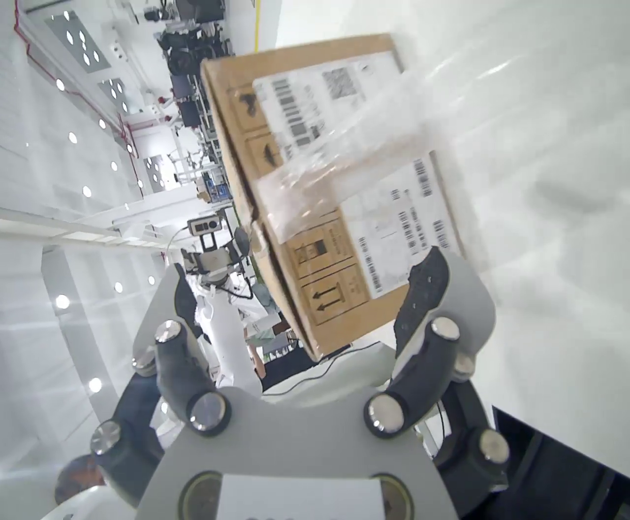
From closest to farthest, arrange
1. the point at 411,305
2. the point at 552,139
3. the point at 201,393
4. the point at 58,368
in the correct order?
the point at 201,393 → the point at 411,305 → the point at 552,139 → the point at 58,368

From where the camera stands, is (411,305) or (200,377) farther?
(411,305)

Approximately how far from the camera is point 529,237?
0.154 meters

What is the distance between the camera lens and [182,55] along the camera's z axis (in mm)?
3333

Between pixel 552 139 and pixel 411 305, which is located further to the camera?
pixel 552 139

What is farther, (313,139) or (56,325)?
(56,325)

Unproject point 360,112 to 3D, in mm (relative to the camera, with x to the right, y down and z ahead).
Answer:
(43, -110, 179)

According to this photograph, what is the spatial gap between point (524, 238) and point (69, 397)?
17.966ft

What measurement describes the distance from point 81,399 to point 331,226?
5.491 m

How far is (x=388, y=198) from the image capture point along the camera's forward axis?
18.7cm

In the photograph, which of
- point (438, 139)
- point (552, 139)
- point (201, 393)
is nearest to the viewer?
point (201, 393)

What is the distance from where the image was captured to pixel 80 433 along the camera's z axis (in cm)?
332.7

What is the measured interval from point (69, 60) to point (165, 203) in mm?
3316

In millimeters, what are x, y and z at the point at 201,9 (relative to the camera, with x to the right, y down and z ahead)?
(-1388, -3272, 2883)

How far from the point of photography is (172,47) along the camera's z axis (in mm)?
3270

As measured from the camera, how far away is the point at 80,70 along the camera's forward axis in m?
4.421

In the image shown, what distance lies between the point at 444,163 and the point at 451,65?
72mm

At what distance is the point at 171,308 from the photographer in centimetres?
9.2

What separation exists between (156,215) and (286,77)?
642.7 cm

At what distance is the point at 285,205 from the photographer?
0.165 meters

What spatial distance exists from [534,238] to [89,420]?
569.3 centimetres

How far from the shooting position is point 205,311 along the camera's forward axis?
527 mm

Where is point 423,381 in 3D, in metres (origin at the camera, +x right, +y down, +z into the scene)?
(0.031, 0.034, 0.060)
